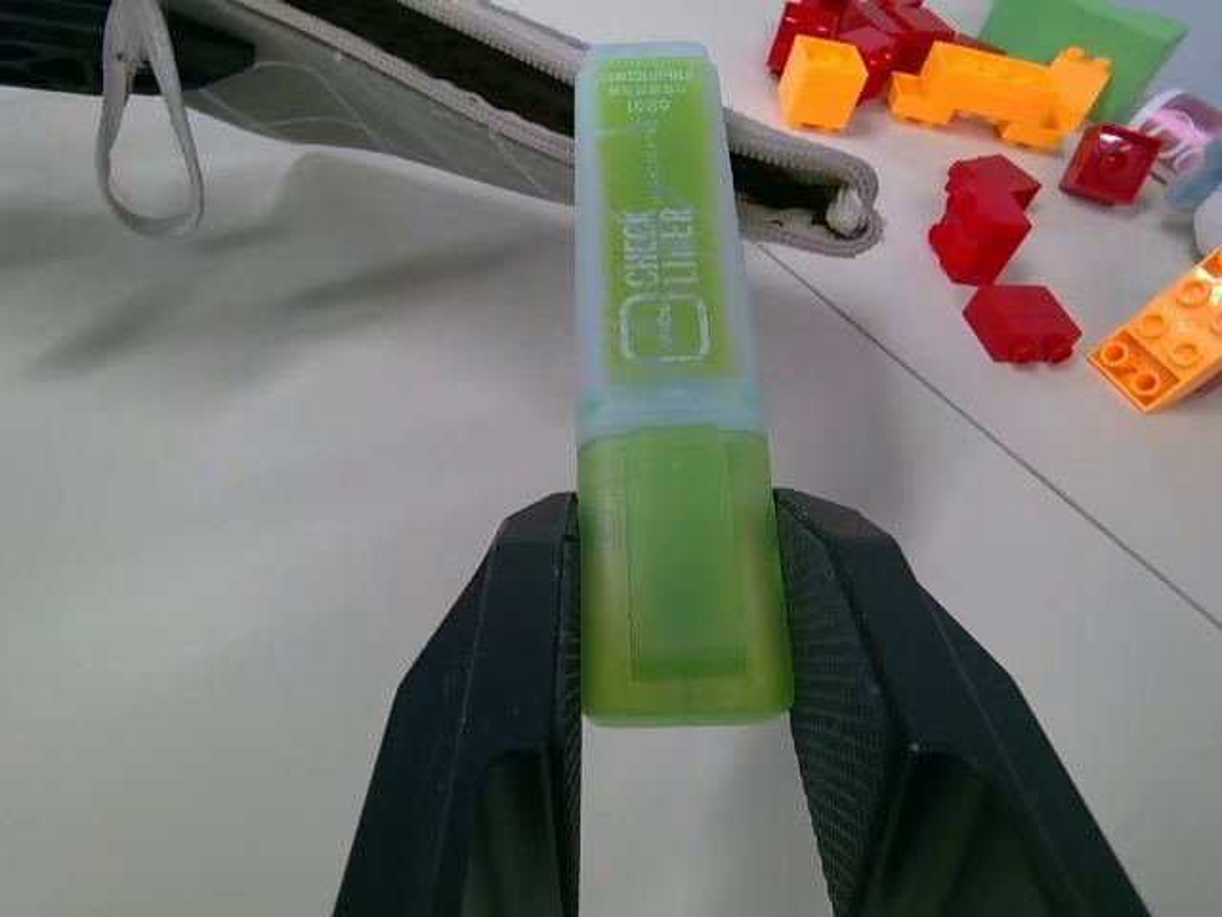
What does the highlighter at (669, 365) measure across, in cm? Probably around 2.3 centimetres.
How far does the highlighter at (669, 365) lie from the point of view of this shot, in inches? Its depth is about 3.8 inches.
